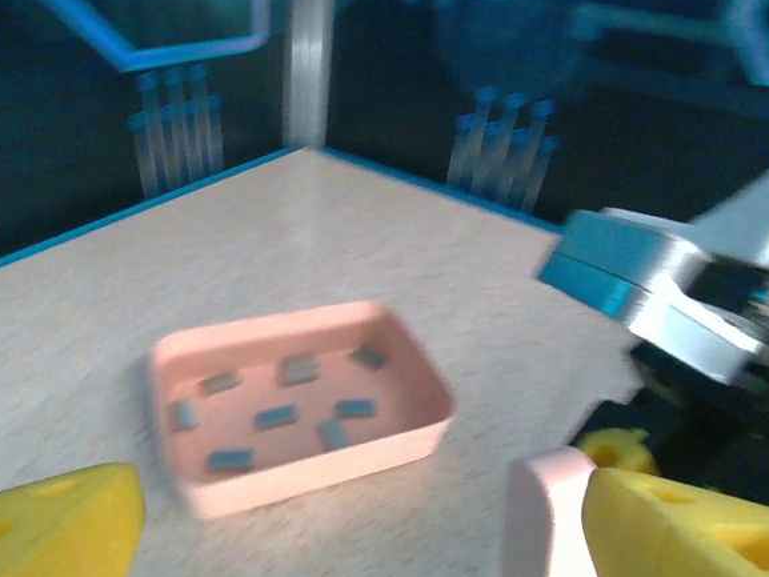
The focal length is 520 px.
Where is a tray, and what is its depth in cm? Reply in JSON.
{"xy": [313, 472], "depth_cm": 30.0}
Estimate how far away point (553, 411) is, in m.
0.394
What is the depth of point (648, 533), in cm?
7.3
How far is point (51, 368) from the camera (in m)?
0.384
